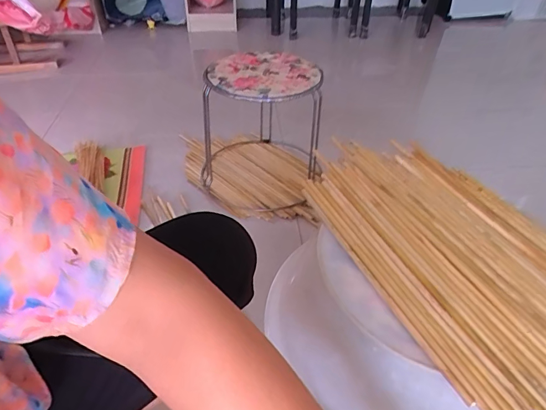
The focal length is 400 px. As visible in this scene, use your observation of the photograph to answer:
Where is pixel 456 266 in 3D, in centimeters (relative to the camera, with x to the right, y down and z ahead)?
(22.9, 7.7, 50.3)

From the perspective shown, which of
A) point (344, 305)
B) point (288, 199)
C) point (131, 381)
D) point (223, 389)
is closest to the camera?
point (223, 389)

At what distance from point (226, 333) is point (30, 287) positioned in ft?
0.38

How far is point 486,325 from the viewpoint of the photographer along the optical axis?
44.0cm

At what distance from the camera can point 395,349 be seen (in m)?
0.43

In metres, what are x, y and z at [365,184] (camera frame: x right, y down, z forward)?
(0.149, -0.033, 0.648)

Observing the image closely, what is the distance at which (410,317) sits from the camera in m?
0.46

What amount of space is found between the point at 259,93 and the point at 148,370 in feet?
2.39

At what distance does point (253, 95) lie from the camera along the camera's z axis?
891 millimetres

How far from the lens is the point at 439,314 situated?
45.3 centimetres

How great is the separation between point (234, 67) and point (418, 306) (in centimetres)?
79.6

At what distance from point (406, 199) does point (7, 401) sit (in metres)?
0.53

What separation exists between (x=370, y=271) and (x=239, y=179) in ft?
2.47

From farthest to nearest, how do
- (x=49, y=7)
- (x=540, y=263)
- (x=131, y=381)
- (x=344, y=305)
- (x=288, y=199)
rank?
(x=49, y=7), (x=288, y=199), (x=540, y=263), (x=344, y=305), (x=131, y=381)

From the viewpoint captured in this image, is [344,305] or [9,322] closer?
[9,322]

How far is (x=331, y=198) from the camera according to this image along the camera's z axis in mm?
617

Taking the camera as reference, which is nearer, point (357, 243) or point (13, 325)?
point (13, 325)

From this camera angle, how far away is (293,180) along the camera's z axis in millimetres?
1195

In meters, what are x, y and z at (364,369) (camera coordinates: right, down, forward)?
(0.103, 0.185, 0.454)

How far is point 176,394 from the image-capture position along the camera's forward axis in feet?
0.86

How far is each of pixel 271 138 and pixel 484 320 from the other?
3.257 feet

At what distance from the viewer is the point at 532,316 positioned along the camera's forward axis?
454 millimetres

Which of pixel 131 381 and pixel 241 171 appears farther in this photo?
pixel 241 171
